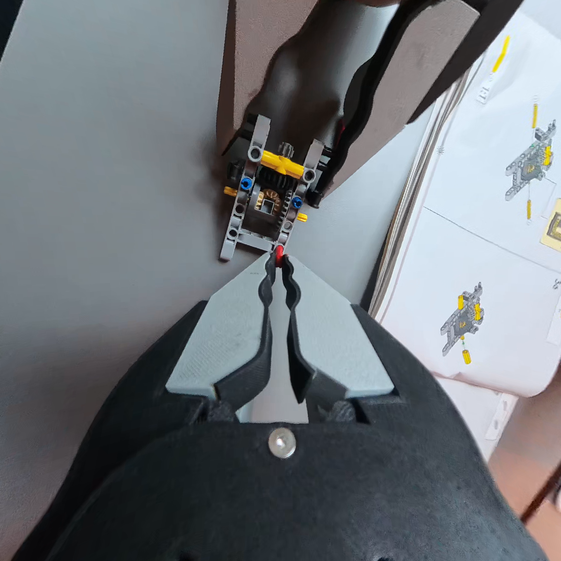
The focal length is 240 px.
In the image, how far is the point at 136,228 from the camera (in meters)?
0.15

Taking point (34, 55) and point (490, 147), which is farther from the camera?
point (490, 147)

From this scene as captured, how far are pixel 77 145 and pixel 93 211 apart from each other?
0.126 feet

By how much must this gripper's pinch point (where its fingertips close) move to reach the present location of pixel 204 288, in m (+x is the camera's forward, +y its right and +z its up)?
(0.014, -0.053, -0.020)

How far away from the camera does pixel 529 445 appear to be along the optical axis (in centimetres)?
25.1

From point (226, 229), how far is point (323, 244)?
0.07 meters

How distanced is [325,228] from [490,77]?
15.5 centimetres

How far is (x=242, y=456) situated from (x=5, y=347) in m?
0.20

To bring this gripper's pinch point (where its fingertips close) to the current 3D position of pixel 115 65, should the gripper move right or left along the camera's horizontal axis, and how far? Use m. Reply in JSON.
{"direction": "left", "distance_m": 0.095}

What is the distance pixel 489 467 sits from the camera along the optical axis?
248 millimetres

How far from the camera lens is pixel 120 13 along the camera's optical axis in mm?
132

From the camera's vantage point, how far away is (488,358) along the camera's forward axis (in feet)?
0.67

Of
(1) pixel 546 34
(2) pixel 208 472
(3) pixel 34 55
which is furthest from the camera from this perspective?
(1) pixel 546 34

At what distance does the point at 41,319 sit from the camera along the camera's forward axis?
6.04 inches

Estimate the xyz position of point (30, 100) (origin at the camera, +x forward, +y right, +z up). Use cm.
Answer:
(13.2, -14.1, 10.2)

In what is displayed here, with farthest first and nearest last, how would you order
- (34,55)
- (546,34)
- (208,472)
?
(546,34) > (34,55) > (208,472)

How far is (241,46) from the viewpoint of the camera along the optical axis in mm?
95

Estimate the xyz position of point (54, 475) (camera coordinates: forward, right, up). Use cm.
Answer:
(17.3, -16.6, -14.3)

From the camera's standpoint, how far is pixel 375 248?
182mm

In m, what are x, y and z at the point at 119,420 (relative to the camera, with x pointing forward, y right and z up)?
(0.057, -0.039, -0.034)

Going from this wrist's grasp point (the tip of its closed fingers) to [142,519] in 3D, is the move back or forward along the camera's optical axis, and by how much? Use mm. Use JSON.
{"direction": "back", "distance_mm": 113}

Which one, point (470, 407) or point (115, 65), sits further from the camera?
point (470, 407)

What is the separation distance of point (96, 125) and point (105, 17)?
0.185 feet

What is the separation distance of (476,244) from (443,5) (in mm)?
158

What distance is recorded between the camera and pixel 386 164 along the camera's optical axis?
0.17 meters

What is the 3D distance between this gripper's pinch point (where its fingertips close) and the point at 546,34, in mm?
252

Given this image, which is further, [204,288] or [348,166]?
[204,288]
